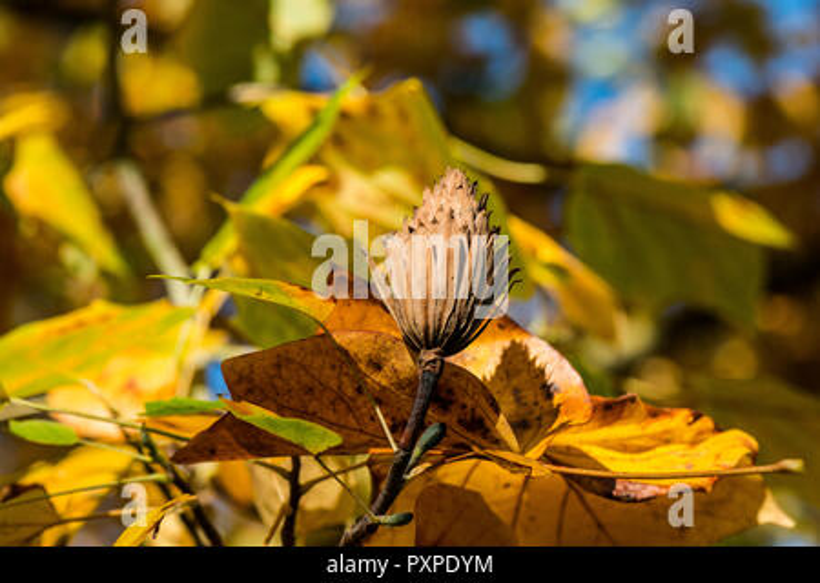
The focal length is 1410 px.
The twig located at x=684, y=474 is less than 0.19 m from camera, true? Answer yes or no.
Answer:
No
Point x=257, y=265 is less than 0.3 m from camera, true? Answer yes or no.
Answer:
No
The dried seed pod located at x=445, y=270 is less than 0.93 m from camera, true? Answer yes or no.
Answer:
Yes
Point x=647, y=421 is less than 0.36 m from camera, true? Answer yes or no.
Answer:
No
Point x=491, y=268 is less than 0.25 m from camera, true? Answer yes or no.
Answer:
No
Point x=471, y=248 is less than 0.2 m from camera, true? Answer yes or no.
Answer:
No
